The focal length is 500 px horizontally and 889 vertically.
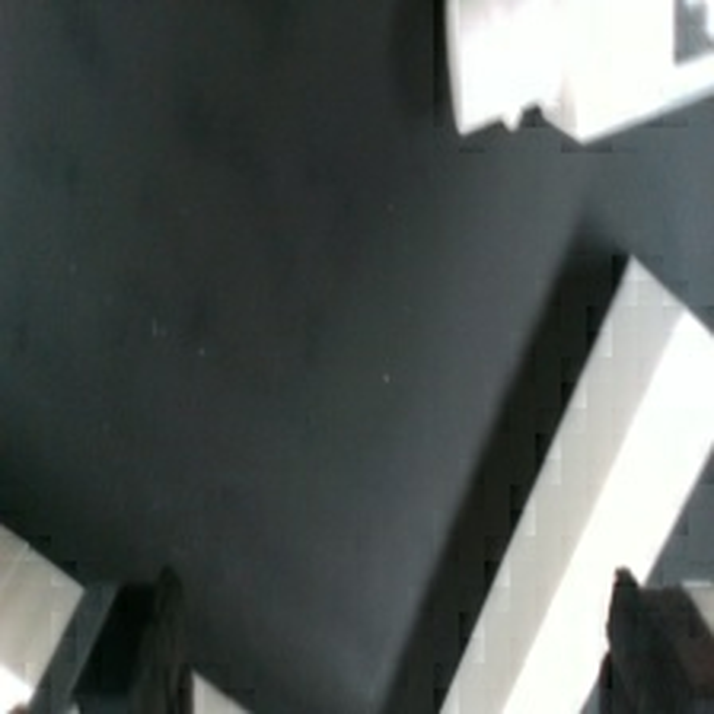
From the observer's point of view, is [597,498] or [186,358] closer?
[597,498]

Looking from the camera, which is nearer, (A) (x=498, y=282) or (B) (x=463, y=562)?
(A) (x=498, y=282)

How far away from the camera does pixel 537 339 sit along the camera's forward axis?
0.528ft

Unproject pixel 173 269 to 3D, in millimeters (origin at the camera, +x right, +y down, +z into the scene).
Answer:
(-60, -15, 160)

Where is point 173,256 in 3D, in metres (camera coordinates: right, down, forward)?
(-0.059, -0.017, 0.159)

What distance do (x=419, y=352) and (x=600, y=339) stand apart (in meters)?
0.057

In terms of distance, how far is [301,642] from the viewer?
18.5cm

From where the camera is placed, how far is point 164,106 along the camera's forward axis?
0.150 m

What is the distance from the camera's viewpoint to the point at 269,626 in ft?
0.605

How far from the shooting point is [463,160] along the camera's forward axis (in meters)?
0.151

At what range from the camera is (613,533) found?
0.141m

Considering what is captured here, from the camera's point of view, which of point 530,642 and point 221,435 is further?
point 221,435

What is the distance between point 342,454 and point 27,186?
110 mm

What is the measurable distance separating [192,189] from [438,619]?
0.118 m

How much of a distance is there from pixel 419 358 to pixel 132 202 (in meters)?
0.094

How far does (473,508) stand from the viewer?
0.569 feet

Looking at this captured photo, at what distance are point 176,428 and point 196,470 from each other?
0.010 metres

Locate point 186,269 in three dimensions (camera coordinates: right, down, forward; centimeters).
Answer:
(-5.6, -1.5, 16.0)

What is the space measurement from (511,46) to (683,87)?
4.0 centimetres

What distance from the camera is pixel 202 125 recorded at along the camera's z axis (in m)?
0.151

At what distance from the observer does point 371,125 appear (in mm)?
150
